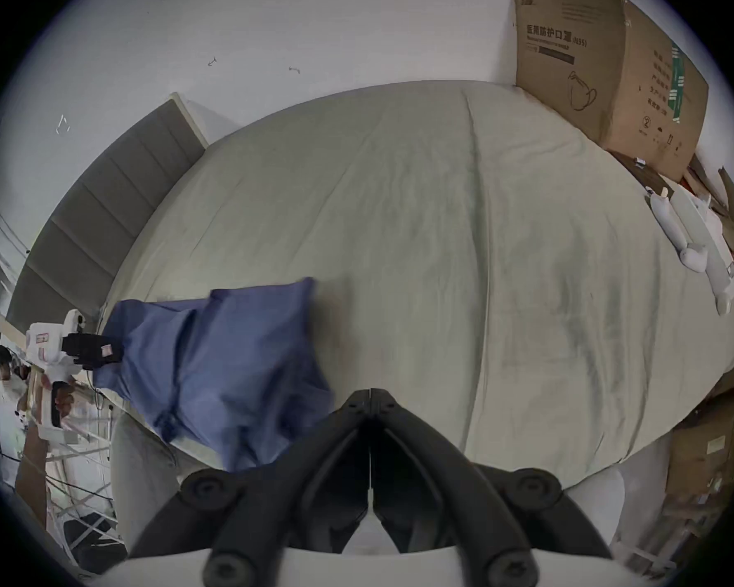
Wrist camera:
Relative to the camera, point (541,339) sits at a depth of 174 mm.
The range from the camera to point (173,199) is 577 mm.
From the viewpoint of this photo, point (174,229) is 442 mm away.
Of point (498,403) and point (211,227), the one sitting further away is point (211,227).
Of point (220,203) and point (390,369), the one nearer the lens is point (390,369).
